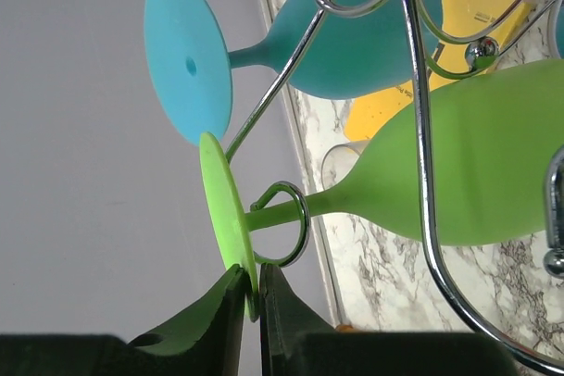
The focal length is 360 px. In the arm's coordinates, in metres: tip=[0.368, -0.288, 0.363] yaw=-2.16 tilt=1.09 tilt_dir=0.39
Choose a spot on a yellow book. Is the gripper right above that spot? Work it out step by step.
Yellow book: at (466, 18)
Where the gripper would land: right of the image
Gap right in the image ≈ -0.124 m
Gap up in the image ≈ 0.139 m
Image right, in the arm's axes = (cos(yaw), sin(yaw)) = (cos(-2.16), sin(-2.16)) = (-0.556, -0.831)
Image up, in the arm's axes = (-sin(yaw), cos(yaw)) = (0.831, -0.556)
Move = gap right × image right + gap up × image up = -0.124 × (-0.556, -0.831) + 0.139 × (0.831, -0.556) = (0.184, 0.026) m
Goal = tip + move = (0.368, -0.288) + (0.184, 0.026) = (0.552, -0.262) m
Length of the move = √(0.184² + 0.026²) = 0.186 m
Lined up (within 0.02 m)? 0.186 ≥ 0.02, so no
